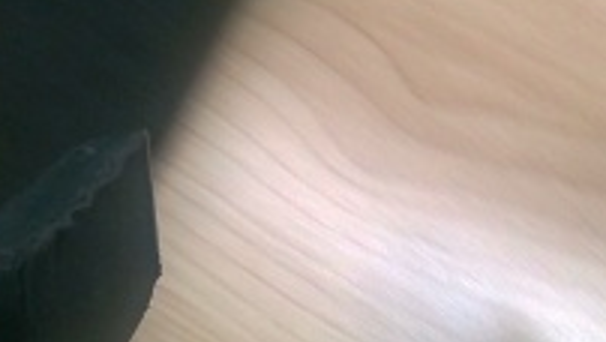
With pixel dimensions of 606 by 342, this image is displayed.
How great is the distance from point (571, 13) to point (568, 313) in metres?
0.085

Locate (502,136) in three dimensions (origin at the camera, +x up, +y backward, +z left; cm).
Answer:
(0.9, -16.7, -5.2)

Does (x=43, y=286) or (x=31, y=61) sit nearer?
(x=43, y=286)

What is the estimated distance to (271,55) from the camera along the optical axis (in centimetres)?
18.4

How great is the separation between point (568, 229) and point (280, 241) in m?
0.070

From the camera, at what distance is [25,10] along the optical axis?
18.0cm

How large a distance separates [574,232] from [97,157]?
0.114m

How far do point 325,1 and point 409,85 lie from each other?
3.8cm

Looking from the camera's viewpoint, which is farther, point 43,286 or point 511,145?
point 511,145

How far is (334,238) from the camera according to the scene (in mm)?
160

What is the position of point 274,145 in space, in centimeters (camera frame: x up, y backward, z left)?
(0.7, -17.2, 0.7)

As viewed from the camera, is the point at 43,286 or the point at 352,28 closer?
the point at 43,286

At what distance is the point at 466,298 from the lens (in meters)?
0.151

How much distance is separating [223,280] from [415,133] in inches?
2.40

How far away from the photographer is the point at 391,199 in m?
0.163

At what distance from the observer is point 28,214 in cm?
7.6

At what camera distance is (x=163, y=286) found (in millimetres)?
160

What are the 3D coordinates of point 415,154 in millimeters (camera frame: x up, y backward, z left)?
(4, -167, -29)

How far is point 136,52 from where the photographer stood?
0.601ft

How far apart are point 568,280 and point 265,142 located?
0.082 m

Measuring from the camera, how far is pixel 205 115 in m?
0.178
